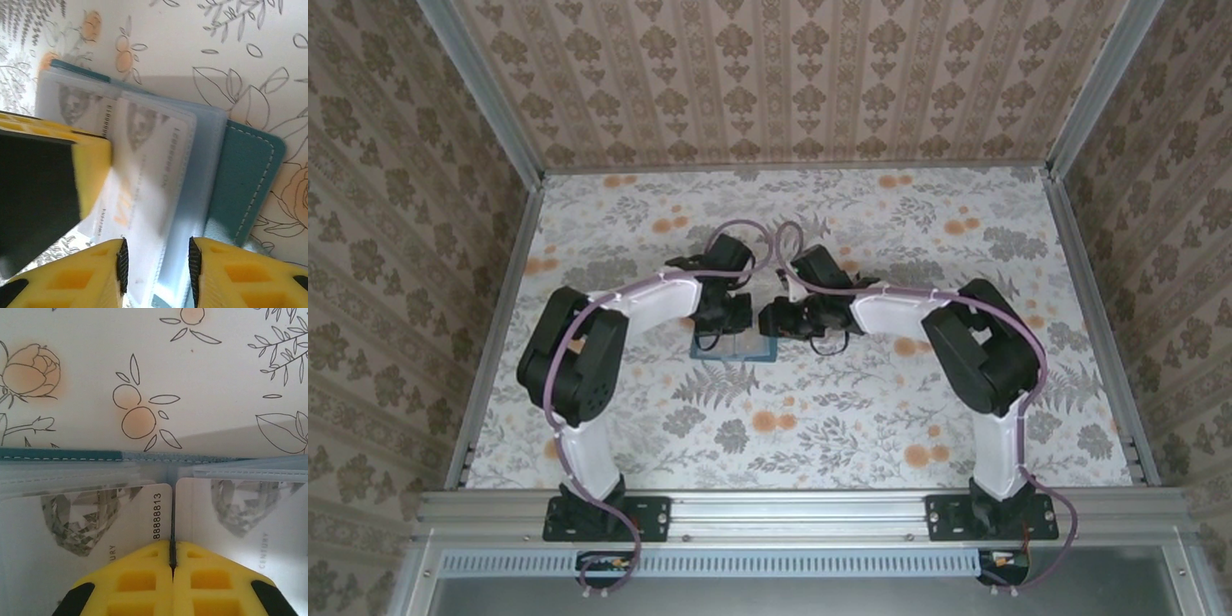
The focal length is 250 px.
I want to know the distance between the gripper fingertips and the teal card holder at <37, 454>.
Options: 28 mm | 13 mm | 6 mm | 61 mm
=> 61 mm
